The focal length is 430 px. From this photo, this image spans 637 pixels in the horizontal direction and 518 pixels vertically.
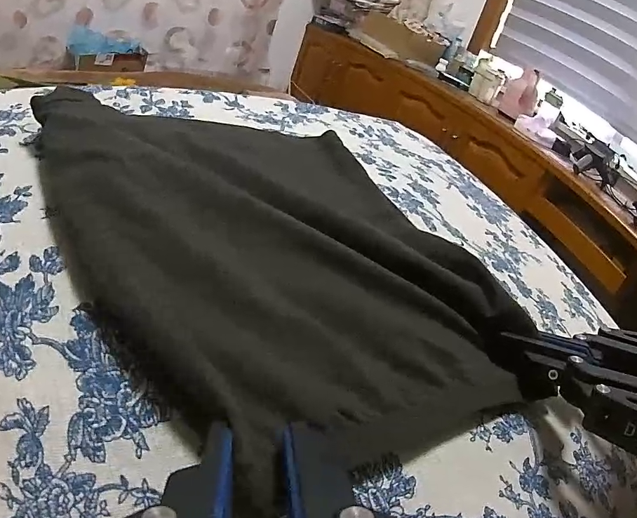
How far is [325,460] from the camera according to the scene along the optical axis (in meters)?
0.094

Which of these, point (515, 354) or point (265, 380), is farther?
point (515, 354)

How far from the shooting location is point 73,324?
0.460ft

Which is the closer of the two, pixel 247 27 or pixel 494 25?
pixel 494 25

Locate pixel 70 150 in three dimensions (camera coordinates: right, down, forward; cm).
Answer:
(-13.3, -6.5, 20.4)

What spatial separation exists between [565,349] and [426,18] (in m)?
2.195

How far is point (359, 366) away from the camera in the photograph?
16.5cm

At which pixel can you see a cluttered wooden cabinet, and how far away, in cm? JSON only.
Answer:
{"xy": [476, 137], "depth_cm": 140.9}

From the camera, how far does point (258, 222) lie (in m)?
0.209

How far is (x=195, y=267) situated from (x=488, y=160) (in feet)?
4.612

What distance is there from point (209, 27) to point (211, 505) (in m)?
2.193

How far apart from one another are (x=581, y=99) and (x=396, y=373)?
1846 mm

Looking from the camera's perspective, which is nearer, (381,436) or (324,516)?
(324,516)

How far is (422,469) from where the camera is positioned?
0.478 ft

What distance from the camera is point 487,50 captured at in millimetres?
1793

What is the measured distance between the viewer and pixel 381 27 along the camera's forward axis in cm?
177.3

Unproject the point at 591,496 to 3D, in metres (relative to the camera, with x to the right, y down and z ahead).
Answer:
(0.144, 0.111, 0.162)

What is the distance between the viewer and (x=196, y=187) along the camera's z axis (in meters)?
0.211
